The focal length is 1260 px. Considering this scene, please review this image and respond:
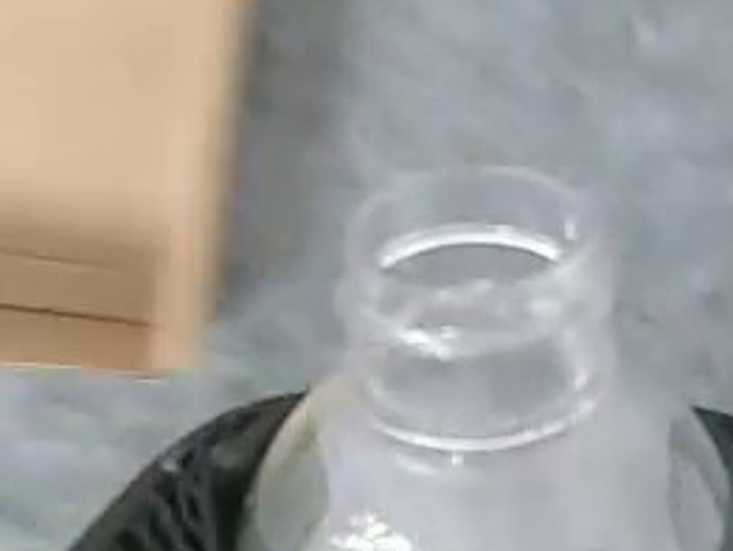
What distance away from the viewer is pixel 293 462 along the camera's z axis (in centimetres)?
12.0

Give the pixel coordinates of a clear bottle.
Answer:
(464, 333)

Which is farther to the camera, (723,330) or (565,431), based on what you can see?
(723,330)

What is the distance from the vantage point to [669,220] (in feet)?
0.92

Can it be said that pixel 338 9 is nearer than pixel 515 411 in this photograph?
No

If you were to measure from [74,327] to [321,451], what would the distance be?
17.8cm

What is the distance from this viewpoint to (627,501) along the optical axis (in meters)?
0.11

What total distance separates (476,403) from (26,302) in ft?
0.62

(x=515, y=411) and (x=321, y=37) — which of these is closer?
(x=515, y=411)

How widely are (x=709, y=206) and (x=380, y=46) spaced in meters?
0.08

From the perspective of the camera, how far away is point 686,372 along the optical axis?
0.937 ft

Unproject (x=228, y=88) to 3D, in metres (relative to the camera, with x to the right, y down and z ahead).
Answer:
(-0.029, -0.040, 0.278)

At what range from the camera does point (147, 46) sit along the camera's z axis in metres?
0.28

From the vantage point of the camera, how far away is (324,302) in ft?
0.93

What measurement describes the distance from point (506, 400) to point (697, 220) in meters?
0.18

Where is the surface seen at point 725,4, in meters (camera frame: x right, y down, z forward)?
(0.081, -0.062, 0.278)

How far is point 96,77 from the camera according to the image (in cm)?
28.2

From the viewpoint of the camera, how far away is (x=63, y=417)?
11.26 inches
